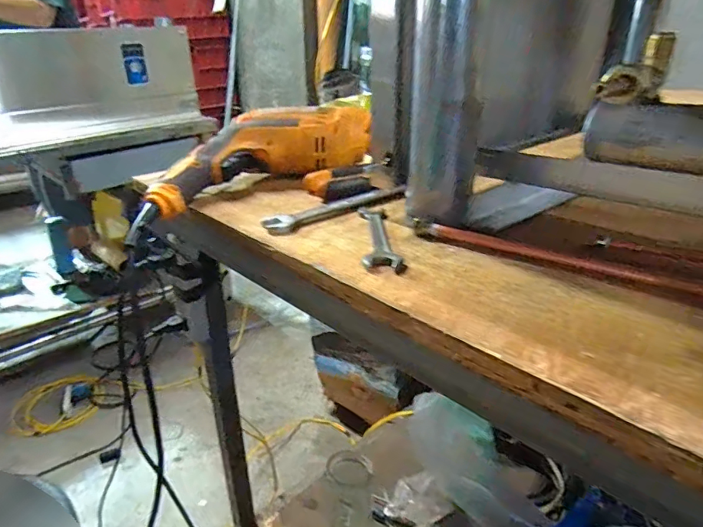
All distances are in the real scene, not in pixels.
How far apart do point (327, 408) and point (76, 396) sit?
74.7 cm

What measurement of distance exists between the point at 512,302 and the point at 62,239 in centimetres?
182.9

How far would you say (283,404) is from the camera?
1.419 meters

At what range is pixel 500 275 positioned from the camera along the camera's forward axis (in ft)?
1.036

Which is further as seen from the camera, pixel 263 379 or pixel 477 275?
pixel 263 379

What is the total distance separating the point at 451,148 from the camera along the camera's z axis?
364mm

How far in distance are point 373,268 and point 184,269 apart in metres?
0.329

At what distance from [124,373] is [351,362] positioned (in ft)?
2.425

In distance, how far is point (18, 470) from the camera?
109.5 cm

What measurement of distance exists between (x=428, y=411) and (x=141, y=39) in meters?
1.343

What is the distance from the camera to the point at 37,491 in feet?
3.482

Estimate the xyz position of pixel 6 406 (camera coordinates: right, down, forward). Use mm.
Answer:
(-978, 407, 1256)

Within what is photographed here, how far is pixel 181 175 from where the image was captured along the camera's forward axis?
1.467 ft

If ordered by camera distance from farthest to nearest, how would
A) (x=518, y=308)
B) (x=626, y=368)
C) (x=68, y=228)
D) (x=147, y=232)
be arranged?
(x=68, y=228), (x=147, y=232), (x=518, y=308), (x=626, y=368)

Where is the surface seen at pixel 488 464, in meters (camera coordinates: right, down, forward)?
(0.217, 0.322, 0.788)

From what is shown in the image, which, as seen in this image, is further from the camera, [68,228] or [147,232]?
[68,228]

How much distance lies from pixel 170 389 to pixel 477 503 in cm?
95.1

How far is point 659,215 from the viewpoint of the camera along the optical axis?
40.9cm

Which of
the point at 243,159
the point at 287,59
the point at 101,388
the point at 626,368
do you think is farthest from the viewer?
the point at 287,59

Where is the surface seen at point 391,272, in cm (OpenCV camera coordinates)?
(2.6, 0.6, 31.7)

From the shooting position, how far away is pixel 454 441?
773mm

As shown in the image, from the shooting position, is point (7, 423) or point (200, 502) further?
point (7, 423)

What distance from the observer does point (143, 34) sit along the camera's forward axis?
138.7 centimetres
